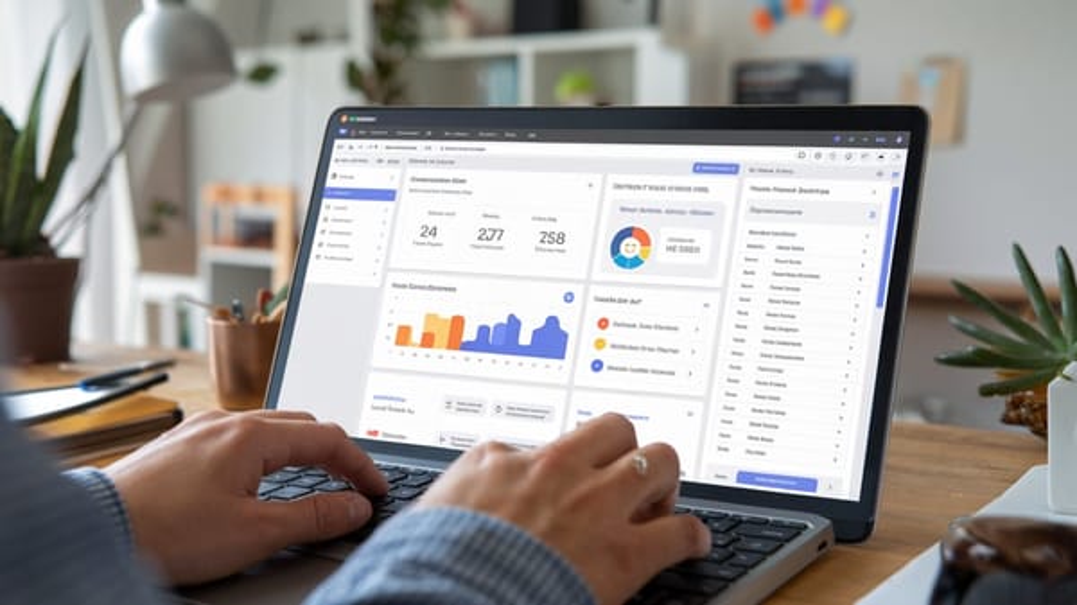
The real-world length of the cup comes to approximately 0.1 m.
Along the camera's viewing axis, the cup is 1.8 m out.
